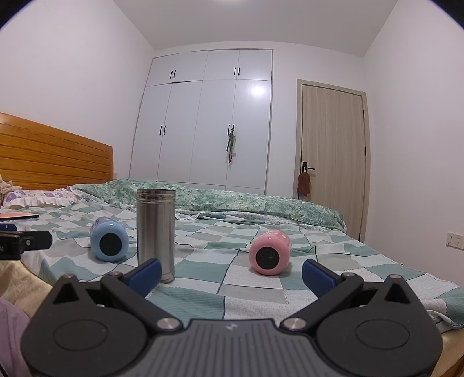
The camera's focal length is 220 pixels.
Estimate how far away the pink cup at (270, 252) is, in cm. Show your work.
True size ~ 7.8 cm
Edge pixels: (249, 249), (289, 255)
Size in the image = sqrt((289 - 249)**2 + (255 - 249)**2) = 40 px
Depth = focal length * true size / size in the image = 220 * 7.8 / 40 = 42.9 cm
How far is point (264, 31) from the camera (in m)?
2.057
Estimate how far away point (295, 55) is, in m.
2.207
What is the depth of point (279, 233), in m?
0.456
